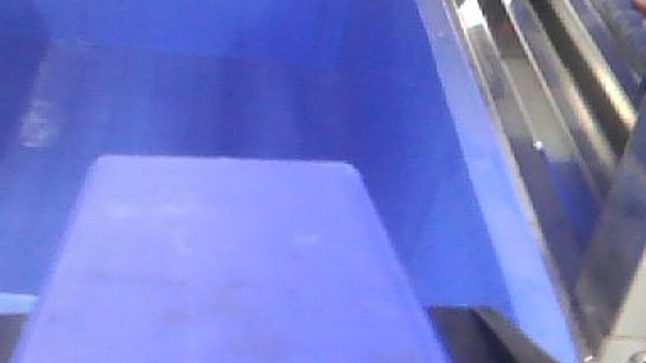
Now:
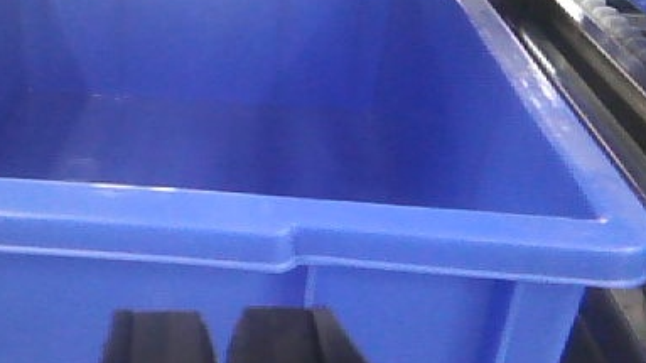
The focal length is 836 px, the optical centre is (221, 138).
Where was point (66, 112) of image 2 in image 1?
[27, 63]
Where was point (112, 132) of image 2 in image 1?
[73, 89]
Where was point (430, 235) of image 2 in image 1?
hidden
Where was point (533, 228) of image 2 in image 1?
hidden
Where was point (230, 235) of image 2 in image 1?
hidden
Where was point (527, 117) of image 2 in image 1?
[473, 193]
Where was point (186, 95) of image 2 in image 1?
[149, 45]
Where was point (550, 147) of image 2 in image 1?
[490, 241]
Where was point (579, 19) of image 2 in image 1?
out of view
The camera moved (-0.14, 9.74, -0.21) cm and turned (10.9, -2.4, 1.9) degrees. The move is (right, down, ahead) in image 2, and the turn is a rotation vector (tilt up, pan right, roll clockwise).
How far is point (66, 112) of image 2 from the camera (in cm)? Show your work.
In image 1: (27, 63)
Lens distortion: small
With the camera's turn undone = (27, 63) rotated by (-10.9, 2.4, -1.9) degrees = (64, 228)
Disparity in y = 228 - 112 = 116 px
Pixels from centre = 228 - 138 = 90 px
Depth = (focal length * move down - pixels from centre * move ahead) / disparity = (836 * 9.74 - 90 * (-0.21)) / 116 = (8142.64 - (-18.9)) / 116 = 8161.54 / 116 = 70.4 cm
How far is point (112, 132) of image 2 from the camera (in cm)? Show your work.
In image 1: (73, 89)
Lens distortion: small
With the camera's turn undone = (73, 89) rotated by (-10.9, 2.4, -1.9) degrees = (109, 253)
Disparity in y = 253 - 132 = 121 px
Pixels from centre = 253 - 138 = 115 px
Depth = (focal length * move down - pixels from centre * move ahead) / disparity = (836 * 9.74 - 115 * (-0.21)) / 121 = (8142.64 - (-24.15)) / 121 = 8166.79 / 121 = 67.5 cm
